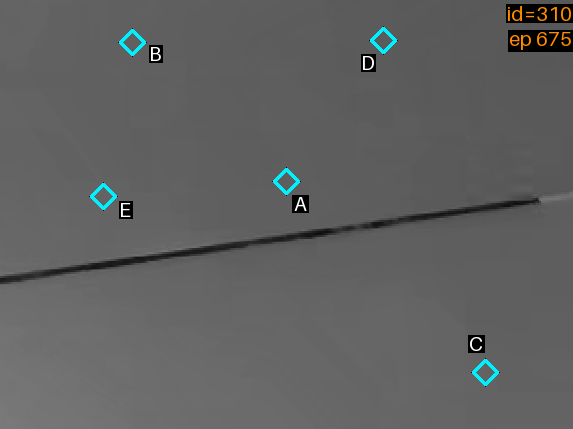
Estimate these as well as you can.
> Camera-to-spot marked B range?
61.7cm
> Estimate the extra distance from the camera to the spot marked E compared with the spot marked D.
17.9cm
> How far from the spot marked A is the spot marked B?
18.1cm
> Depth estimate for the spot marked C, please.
77.7cm
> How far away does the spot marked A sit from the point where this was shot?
77.0cm
